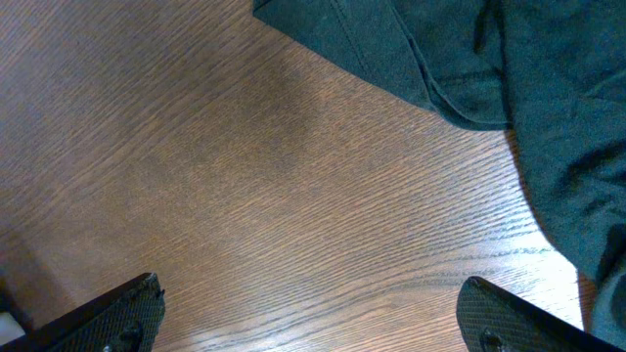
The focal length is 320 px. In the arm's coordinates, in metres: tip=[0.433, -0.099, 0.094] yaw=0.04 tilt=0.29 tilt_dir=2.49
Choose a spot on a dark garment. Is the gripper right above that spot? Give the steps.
Dark garment: pixel (507, 64)
Going straight down, the gripper lands at: (349, 193)
Offset right in the picture ≈ 0.073 m
Offset up in the picture ≈ 0.072 m
Picture right, in the arm's axes = (cos(yaw), sin(yaw)) = (cos(0.04), sin(0.04)) = (0.999, 0.040)
Picture up, in the arm's axes = (-sin(yaw), cos(yaw)) = (-0.040, 0.999)
Move = offset right × picture right + offset up × picture up = 0.073 × (0.999, 0.040) + 0.072 × (-0.040, 0.999) = (0.070, 0.075) m
Goal = tip + move = (0.433, -0.099) + (0.070, 0.075) = (0.503, -0.024) m
Length of the move = √(0.070² + 0.075²) = 0.103 m
Lined up (within 0.02 m)? 0.103 ≥ 0.02, so no
